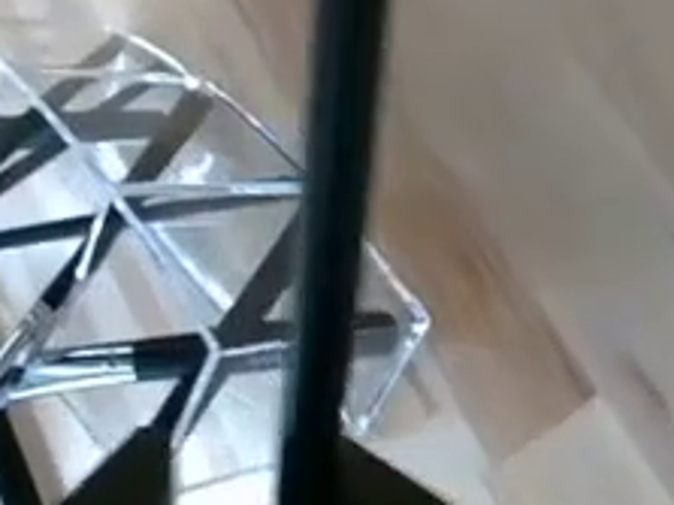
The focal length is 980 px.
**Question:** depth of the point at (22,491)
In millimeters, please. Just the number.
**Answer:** 444

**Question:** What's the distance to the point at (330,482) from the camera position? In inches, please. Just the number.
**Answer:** 4

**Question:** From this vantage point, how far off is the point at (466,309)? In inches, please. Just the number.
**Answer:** 11

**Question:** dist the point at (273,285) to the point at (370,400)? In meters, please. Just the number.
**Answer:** 0.05

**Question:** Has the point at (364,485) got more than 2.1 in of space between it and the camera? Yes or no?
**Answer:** Yes.

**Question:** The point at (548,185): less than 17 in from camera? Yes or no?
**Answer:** Yes.

